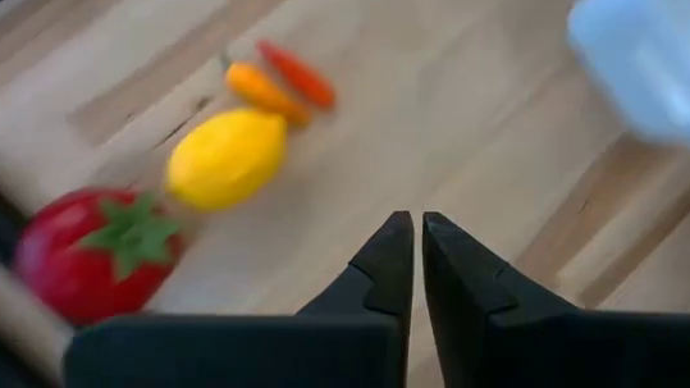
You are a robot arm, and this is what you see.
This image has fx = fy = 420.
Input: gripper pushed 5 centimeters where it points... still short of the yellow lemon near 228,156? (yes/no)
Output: Yes.
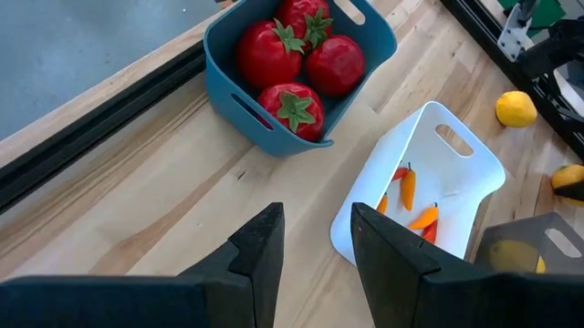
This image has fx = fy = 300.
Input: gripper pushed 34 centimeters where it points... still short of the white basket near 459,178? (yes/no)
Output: No.
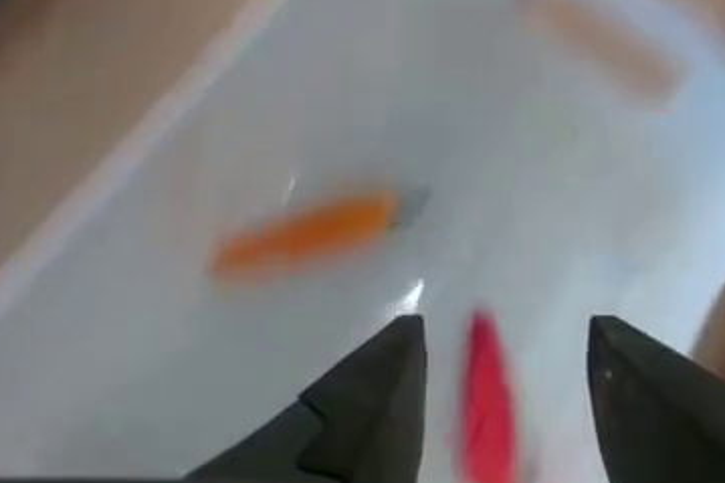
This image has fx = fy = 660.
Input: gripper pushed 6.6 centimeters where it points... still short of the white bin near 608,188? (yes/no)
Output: Yes.
